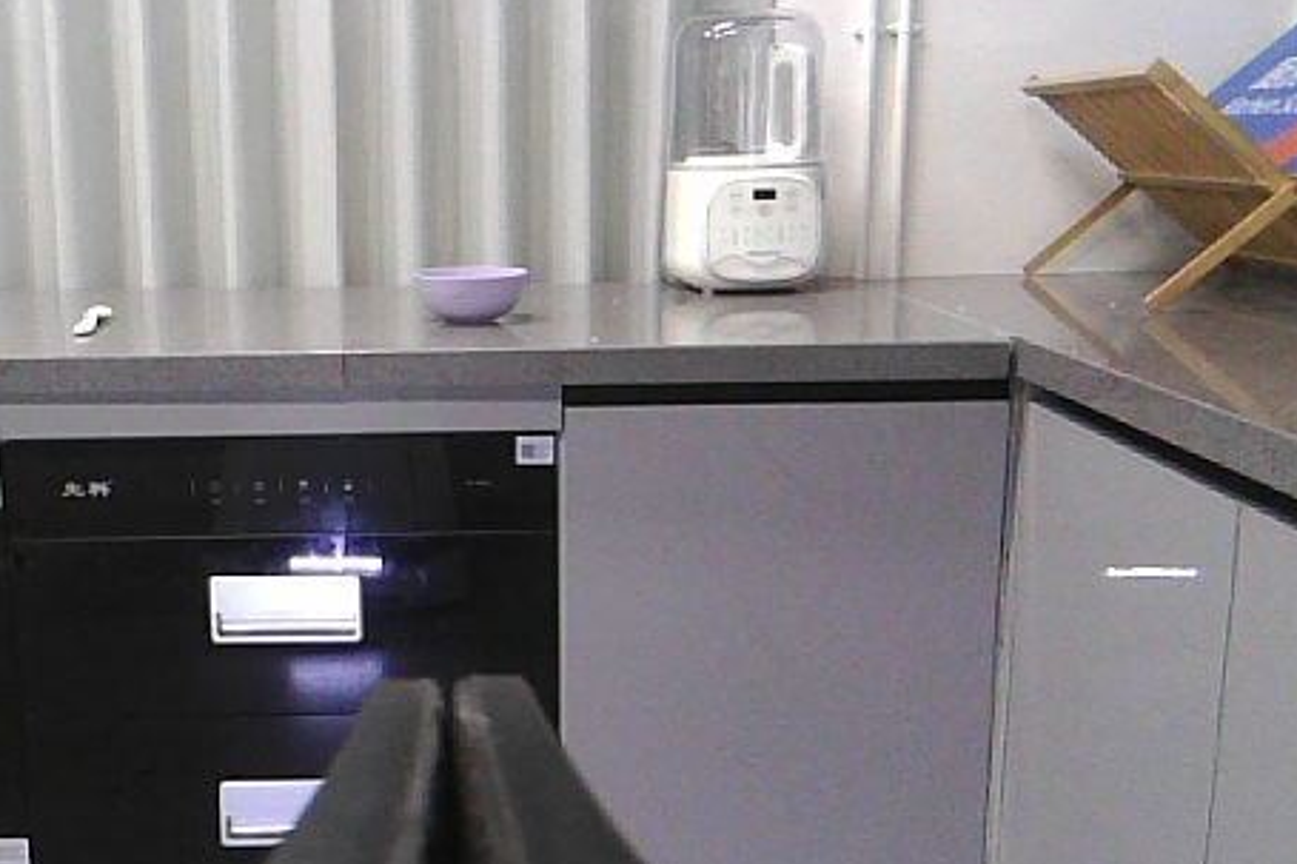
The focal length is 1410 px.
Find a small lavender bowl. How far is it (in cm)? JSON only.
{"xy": [468, 295], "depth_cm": 159.4}
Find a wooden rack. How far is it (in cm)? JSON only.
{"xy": [1178, 152], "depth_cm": 171.5}
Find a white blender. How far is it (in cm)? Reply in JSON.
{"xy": [742, 218], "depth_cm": 183.4}
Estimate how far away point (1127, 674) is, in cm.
123.5
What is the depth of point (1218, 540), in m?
1.08
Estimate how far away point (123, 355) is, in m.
1.46
